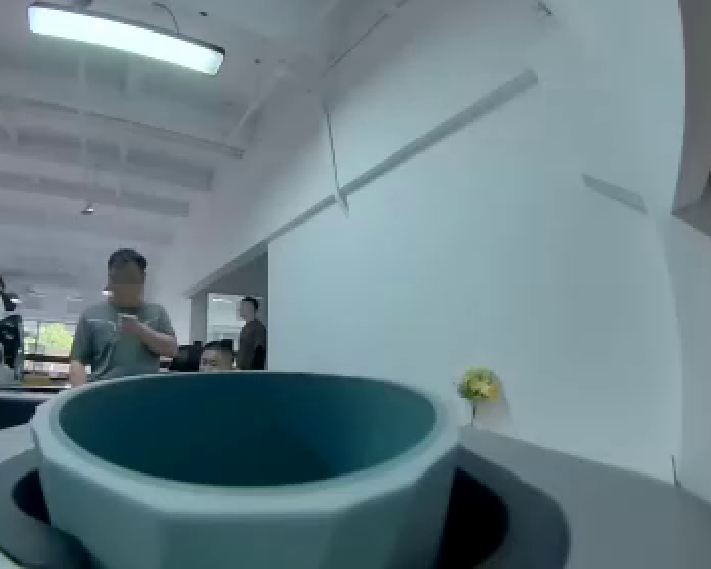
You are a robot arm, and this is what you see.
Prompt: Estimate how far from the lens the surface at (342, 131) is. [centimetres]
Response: Its depth is about 188 centimetres.

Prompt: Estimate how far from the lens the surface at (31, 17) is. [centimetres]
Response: Its depth is about 69 centimetres.

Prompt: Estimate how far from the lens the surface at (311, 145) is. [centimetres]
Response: Its depth is about 212 centimetres.

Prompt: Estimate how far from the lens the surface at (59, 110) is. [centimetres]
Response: Its depth is about 174 centimetres.

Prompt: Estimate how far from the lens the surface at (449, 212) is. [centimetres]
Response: Its depth is about 142 centimetres.

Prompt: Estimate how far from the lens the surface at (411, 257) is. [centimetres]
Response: Its depth is about 157 centimetres.

